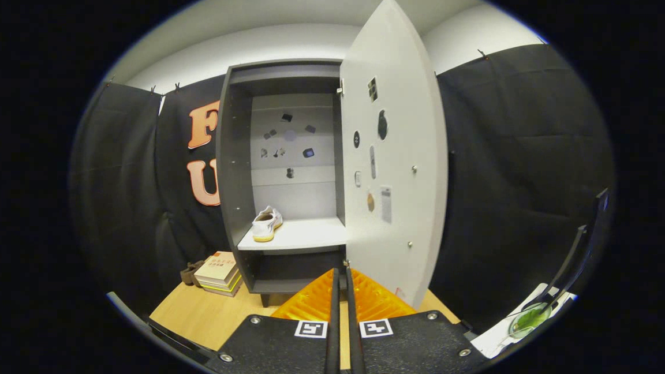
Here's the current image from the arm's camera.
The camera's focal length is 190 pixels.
the grey shoe cabinet located at <235, 167> distance from lens ... 56.6 centimetres.
camera depth of the surface at <497, 221> ... 71.6 centimetres.
farther from viewpoint the surface at <281, 209> vs the white shelf located at <305, 234> ... The surface at <281, 209>.
extra camera distance the surface at <194, 213> compared to the yellow sole located at <264, 239> ... 45.9 centimetres.
